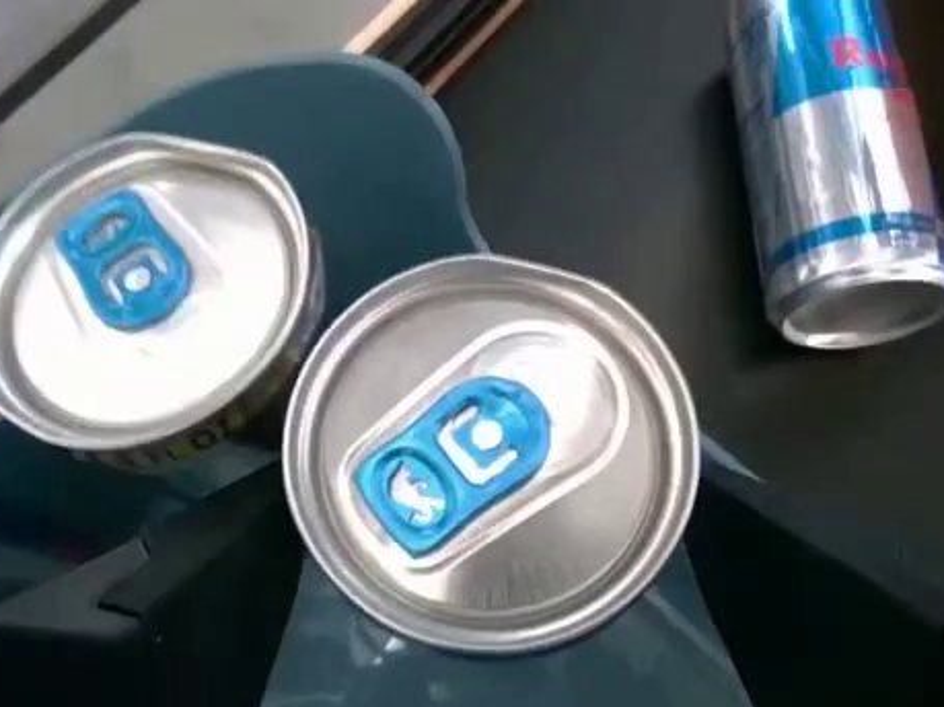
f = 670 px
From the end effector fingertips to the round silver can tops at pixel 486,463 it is 0.030 m.
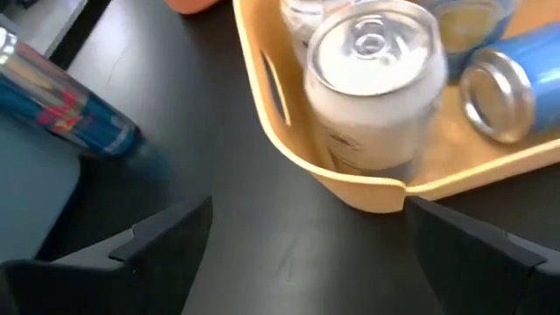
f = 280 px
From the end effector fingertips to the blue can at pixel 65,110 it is 0.265 m.
